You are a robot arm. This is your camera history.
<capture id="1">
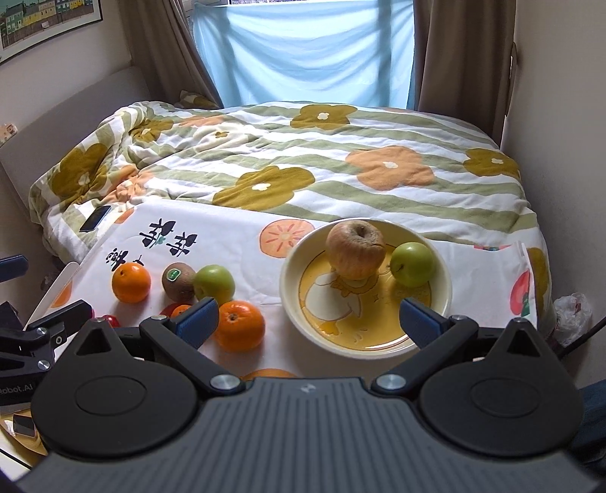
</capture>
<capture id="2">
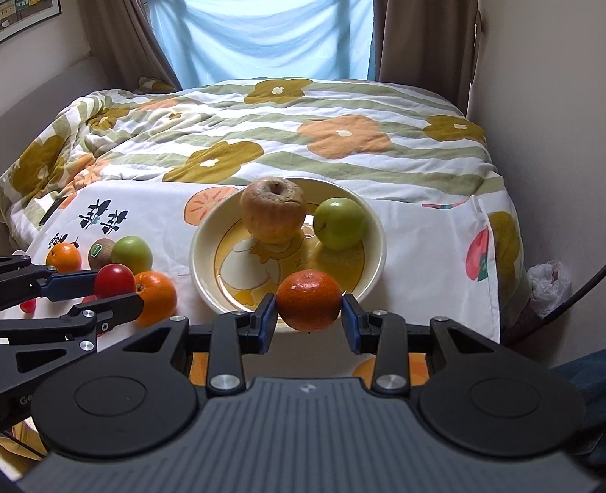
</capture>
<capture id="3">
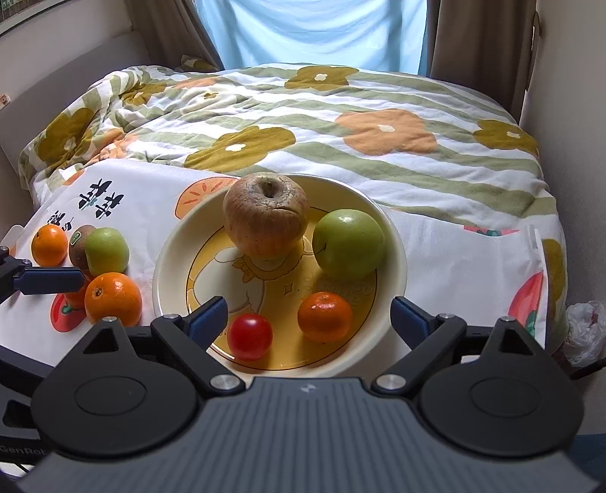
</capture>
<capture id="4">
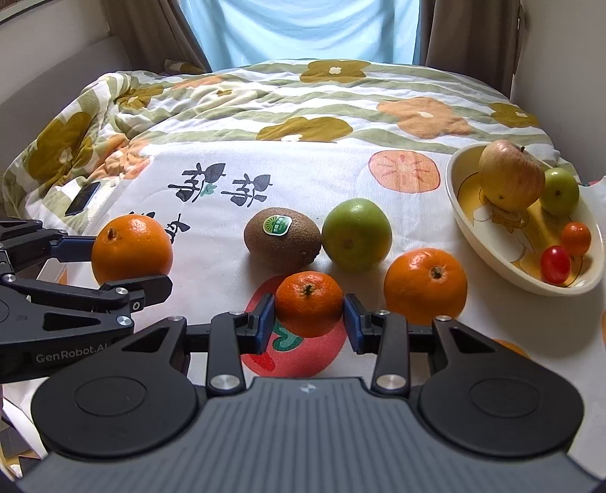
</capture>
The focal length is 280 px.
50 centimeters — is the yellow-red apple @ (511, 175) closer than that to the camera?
yes
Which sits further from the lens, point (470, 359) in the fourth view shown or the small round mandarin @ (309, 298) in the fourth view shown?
the small round mandarin @ (309, 298) in the fourth view shown
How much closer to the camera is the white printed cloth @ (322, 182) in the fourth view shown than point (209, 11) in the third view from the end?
87.0 centimeters
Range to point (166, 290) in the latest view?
15.8 centimeters
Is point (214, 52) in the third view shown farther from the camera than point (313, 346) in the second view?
yes
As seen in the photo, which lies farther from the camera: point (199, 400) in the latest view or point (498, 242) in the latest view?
point (498, 242) in the latest view
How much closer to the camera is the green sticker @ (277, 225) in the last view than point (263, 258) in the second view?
10.0 centimeters
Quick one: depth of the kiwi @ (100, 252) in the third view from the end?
28.0 centimeters
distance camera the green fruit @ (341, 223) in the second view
27.6 centimeters
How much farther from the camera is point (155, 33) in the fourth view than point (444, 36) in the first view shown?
21.1 centimeters
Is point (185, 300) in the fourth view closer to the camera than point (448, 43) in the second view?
yes
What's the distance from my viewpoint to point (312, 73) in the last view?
101.9 centimeters
